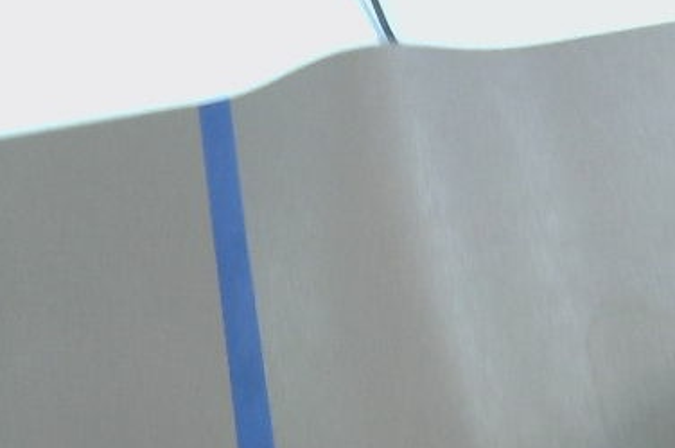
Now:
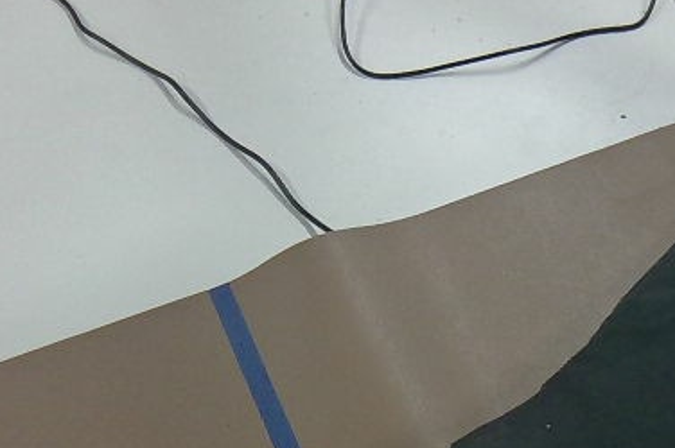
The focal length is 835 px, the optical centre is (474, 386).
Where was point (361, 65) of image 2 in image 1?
out of view
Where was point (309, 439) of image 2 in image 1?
[286, 357]
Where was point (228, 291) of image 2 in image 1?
[226, 112]
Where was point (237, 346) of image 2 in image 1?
[219, 197]
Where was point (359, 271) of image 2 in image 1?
[425, 118]
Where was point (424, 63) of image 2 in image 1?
out of view
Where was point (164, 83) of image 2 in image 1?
out of view
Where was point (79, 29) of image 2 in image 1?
out of view
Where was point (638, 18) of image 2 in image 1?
out of view
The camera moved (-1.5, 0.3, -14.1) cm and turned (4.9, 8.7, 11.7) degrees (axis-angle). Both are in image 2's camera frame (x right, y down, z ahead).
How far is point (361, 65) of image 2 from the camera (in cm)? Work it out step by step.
Match in image 1: out of view, so can't triangulate
Estimated depth ≈ 60.2 cm
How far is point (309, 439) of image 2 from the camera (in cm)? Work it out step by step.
Match in image 1: (286, 357)
Lens distortion: small
Corrected for the turn = (286, 357) rotated by (-4.9, -8.7, -11.7) degrees = (152, 483)
Disparity in x = 152 - 309 = -157 px
Pixels from centre = 152 - 474 = -322 px
Depth = (focal length · move right - pixels from centre · move ahead) / disparity = (835 · (-1.5) - (-322) · (-14.1)) / (-157) = (-1252.5 - 4540.2) / (-157) = -5792.7 / (-157) = 36.9 cm
